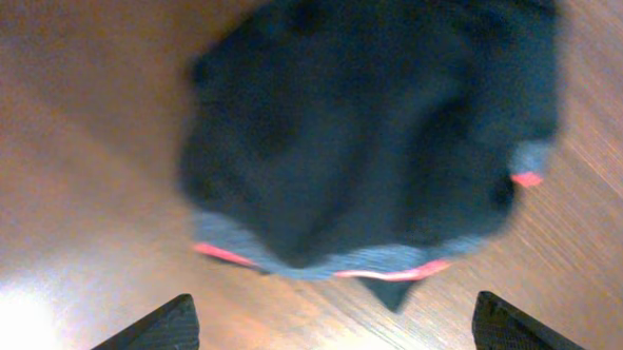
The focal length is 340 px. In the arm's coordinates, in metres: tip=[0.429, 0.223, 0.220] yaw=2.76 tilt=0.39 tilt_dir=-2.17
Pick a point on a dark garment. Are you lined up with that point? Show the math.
Dark garment: pixel (375, 120)
Where the gripper would land: (320, 234)
Error right in the image ≈ 0.029 m
Error up in the image ≈ 0.064 m
Image right, in the arm's axes = (cos(yaw), sin(yaw)) = (cos(2.76), sin(2.76)) = (-0.928, 0.372)
Image up, in the arm's axes = (-sin(yaw), cos(yaw)) = (-0.372, -0.928)
Move = error right * image right + error up * image up = 0.029 * (-0.928, 0.372) + 0.064 * (-0.372, -0.928) = (-0.051, -0.049) m
New position = tip + move = (0.429, 0.223) + (-0.051, -0.049) = (0.378, 0.174) m
Distance to move = sqrt((-0.051)^2 + (-0.049)^2) = 0.071 m
Lined up (within 0.02 m)? 0.071 >= 0.02, so no
